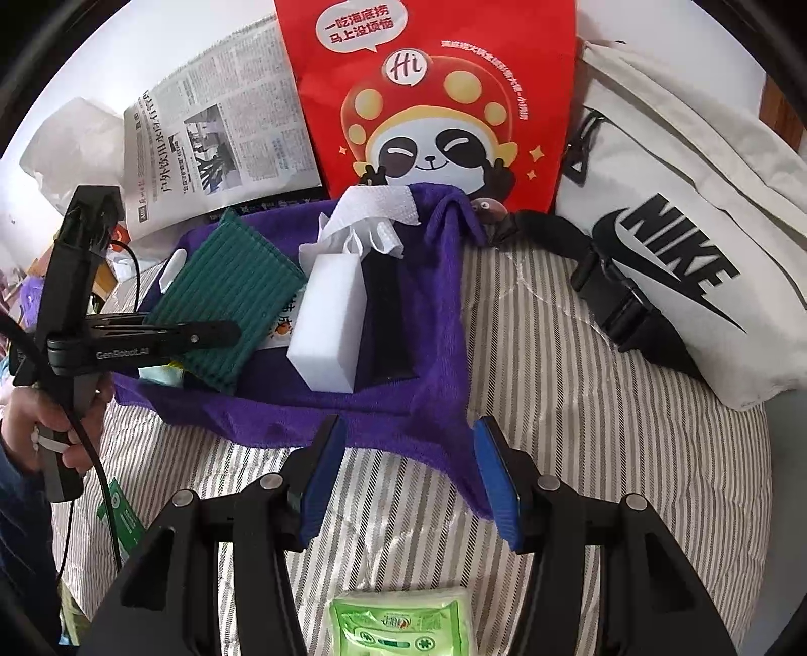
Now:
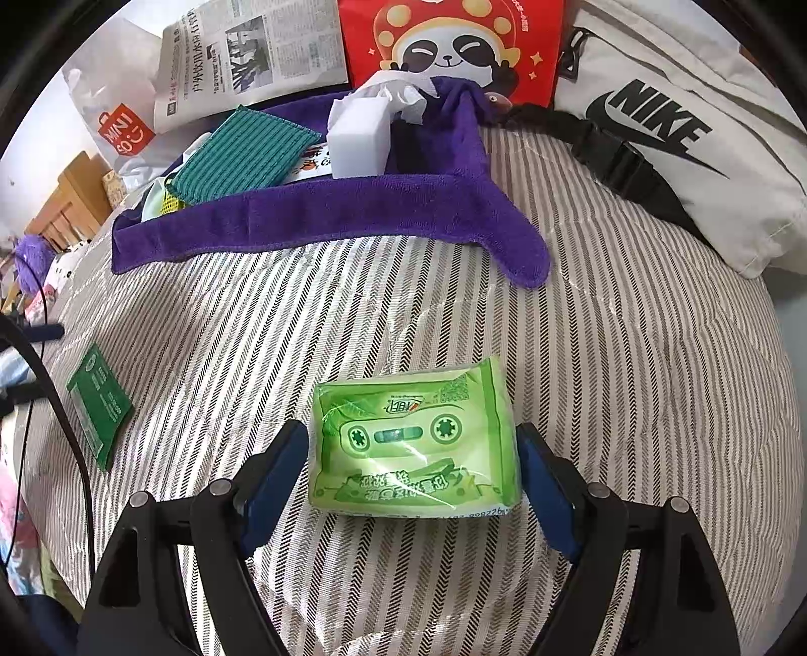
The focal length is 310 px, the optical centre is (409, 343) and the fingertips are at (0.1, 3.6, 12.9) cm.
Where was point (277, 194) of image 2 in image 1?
[252, 411]
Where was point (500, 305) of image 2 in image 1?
[461, 535]
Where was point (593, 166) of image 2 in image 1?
[594, 307]
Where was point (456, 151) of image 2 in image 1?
[437, 314]
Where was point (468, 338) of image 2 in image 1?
[430, 567]
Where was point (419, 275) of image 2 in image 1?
[392, 502]
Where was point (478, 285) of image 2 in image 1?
[444, 513]
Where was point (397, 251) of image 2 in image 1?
[372, 469]
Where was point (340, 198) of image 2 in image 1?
[312, 428]
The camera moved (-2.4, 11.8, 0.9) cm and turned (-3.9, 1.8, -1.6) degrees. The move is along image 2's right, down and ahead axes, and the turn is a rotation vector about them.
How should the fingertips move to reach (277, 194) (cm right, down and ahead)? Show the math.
Same point in image 1: (252, 411)
Lens distortion: too large to triangulate
Estimated depth ~ 15.7 cm
Right of the camera ~ -7.9 cm
Down from the camera ~ -8.9 cm
Offset = (right, down, depth) - fingertips = (-7.9, -8.9, 15.7) - (0.1, 3.6, 12.9) = (-8.0, -12.5, 2.8) cm
Would the fingertips close on that exact spot? no
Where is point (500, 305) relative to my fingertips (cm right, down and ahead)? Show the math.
Same point in image 1: (461, 535)
Lens distortion: too large to triangulate
Estimated depth ~ 15.0 cm
Right of the camera = (x - centre x) * depth / focal length = (500 - 409) * 15.0 / 310 = 4.4 cm
Down from the camera = (y - centre y) * depth / focal length = (305 - 343) * 15.0 / 310 = -1.8 cm
Offset = (right, down, depth) - fingertips = (4.4, -1.8, 15.0) - (0.1, 3.6, 12.9) = (4.3, -5.4, 2.1) cm
Would the fingertips close on that exact spot? no
